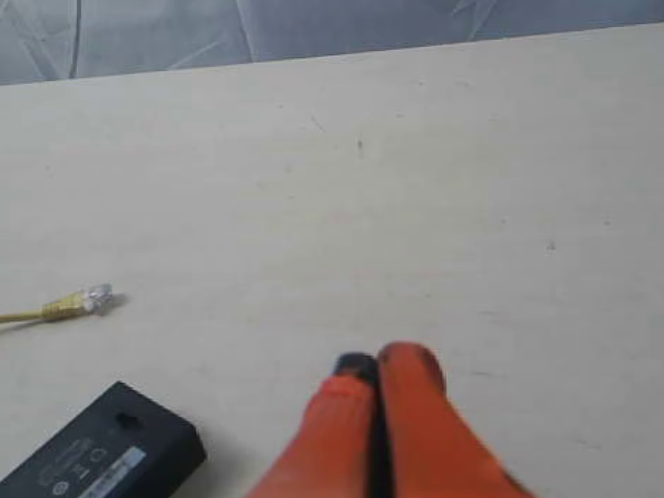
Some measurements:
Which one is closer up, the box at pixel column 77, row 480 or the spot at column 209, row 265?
the box at pixel column 77, row 480

